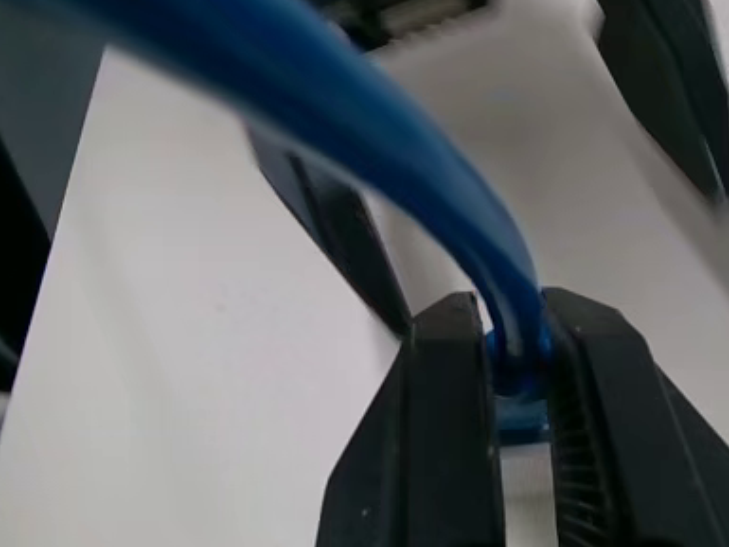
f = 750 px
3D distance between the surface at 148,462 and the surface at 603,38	142 mm
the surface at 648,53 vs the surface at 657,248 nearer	the surface at 648,53
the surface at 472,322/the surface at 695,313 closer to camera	the surface at 472,322
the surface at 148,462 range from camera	177 mm
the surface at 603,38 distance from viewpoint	164 mm
